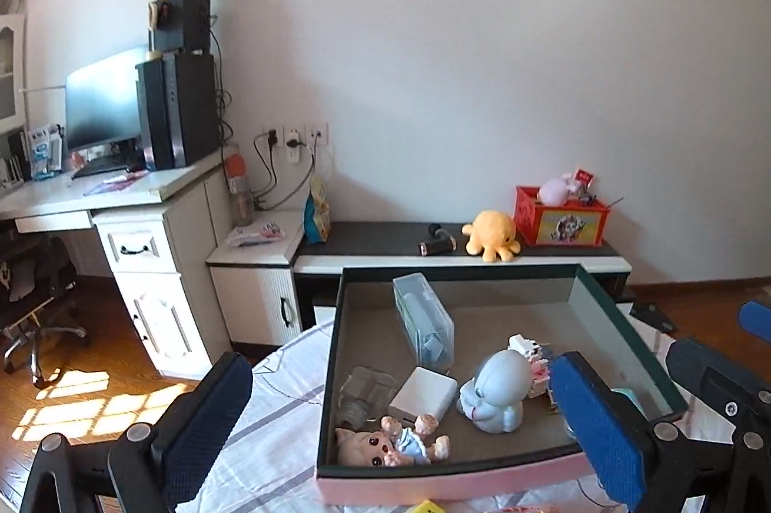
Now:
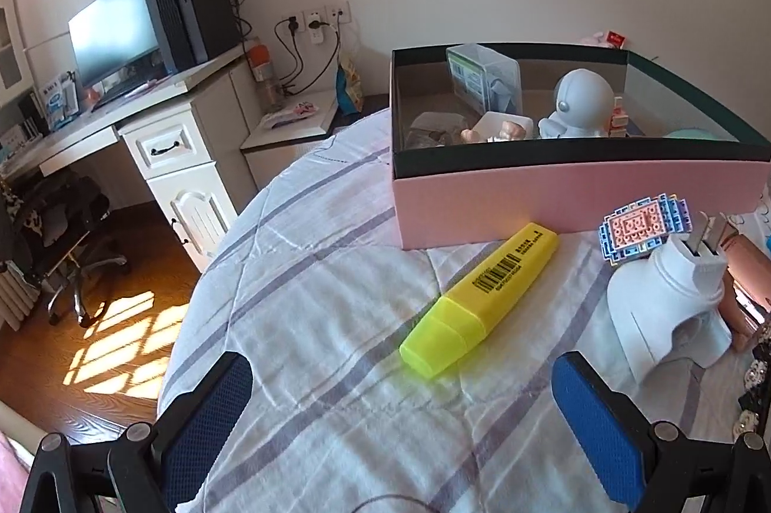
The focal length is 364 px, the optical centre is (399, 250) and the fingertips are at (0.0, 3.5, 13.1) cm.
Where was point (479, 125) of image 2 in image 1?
[405, 392]
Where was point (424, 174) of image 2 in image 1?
[341, 477]
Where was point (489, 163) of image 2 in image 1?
[395, 474]
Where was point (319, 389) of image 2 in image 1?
out of view
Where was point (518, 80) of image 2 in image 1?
[452, 333]
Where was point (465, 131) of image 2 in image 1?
[385, 422]
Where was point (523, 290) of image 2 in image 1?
out of view
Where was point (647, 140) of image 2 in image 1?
[537, 451]
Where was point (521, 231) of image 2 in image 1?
[417, 508]
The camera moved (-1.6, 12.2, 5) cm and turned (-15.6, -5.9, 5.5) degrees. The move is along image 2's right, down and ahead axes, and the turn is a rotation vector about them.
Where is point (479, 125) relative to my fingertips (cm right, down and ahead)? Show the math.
Match in image 1: (405, 392)
Lens distortion: too large to triangulate
Estimated depth ~ 24.8 cm
Right of the camera ~ 5.9 cm
Down from the camera ~ -9.1 cm
From the fingertips = (right, down, depth) - fingertips = (5.9, -9.1, 24.8) - (0.0, 3.5, 13.1) = (5.9, -12.6, 11.7) cm
Between the fingers? no
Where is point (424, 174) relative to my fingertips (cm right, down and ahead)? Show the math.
Match in image 1: (341, 477)
Lens distortion: too large to triangulate
Estimated depth ~ 17.0 cm
Right of the camera = (x - centre x) * depth / focal length = (424 - 399) * 17.0 / 364 = 1.2 cm
Down from the camera = (y - centre y) * depth / focal length = (174 - 250) * 17.0 / 364 = -3.5 cm
From the fingertips = (right, down, depth) - fingertips = (1.2, -3.5, 17.0) - (0.0, 3.5, 13.1) = (1.2, -7.0, 3.9) cm
Between the fingers? no
